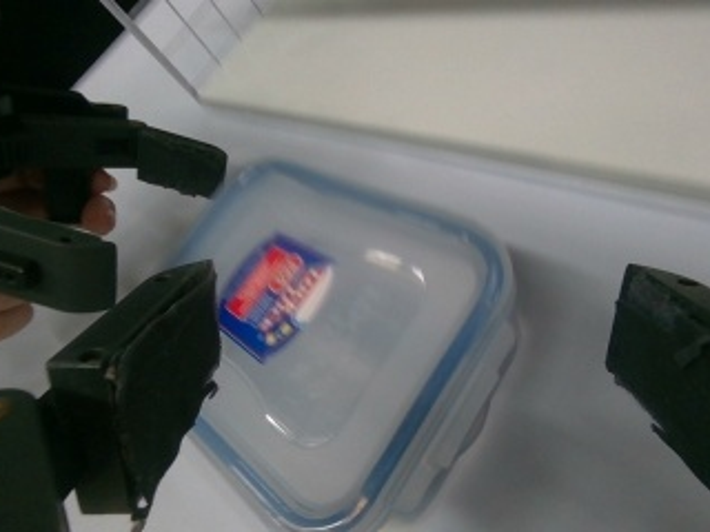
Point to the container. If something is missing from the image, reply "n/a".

362,355

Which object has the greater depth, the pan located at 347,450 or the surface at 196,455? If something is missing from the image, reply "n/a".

n/a

